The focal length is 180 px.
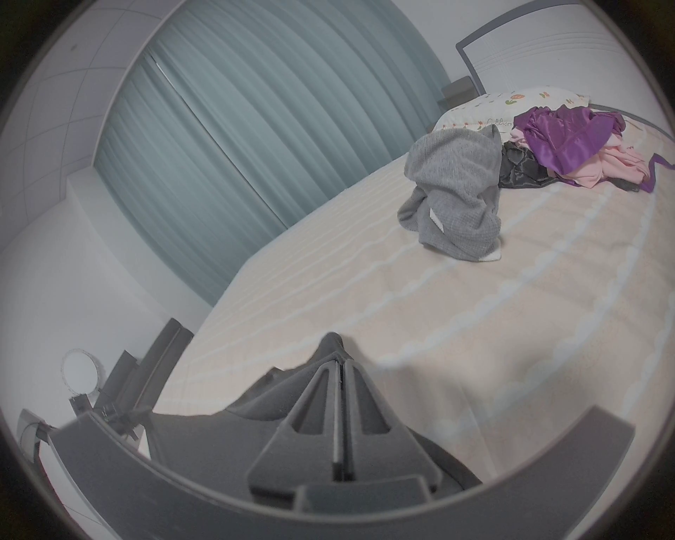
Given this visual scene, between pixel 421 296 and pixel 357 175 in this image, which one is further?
pixel 357 175

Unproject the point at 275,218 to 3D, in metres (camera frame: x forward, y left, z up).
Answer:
(1.438, 0.508, 0.430)

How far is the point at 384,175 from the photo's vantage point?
0.729 m

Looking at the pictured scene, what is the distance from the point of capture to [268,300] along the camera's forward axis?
458mm

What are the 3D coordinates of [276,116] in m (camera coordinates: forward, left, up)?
(0.994, 0.424, 1.071)

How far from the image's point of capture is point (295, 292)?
0.400 meters

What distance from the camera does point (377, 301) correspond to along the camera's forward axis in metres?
0.233

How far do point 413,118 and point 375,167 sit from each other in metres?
0.477

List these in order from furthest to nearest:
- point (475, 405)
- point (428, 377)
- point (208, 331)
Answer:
point (208, 331), point (428, 377), point (475, 405)

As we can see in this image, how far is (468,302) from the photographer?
15.5cm

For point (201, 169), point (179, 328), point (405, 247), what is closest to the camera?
point (405, 247)

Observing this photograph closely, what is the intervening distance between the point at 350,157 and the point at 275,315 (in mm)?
1221

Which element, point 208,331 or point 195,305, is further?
point 195,305

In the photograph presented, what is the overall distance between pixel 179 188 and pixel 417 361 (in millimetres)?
2069

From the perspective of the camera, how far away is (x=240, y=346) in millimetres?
369

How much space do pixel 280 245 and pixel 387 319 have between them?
81.1 cm

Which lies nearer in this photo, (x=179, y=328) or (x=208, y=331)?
(x=208, y=331)

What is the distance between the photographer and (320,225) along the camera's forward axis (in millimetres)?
716

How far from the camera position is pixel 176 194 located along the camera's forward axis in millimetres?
1292

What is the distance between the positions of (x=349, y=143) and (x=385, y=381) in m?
1.381

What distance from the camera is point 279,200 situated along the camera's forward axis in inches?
53.18

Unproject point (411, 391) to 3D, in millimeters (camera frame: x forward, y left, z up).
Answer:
(131, -64, -103)

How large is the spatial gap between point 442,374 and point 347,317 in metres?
0.142
